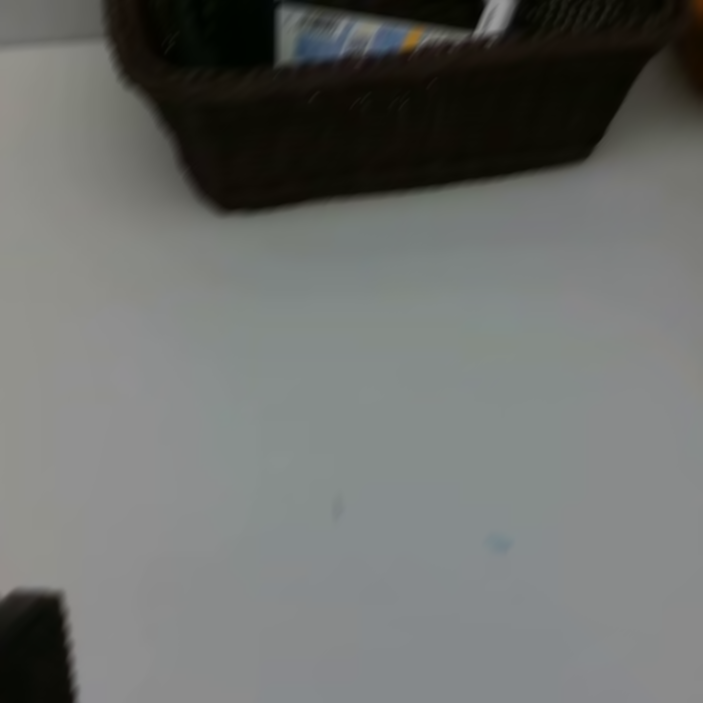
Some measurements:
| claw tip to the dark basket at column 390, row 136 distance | 38.1 centimetres |
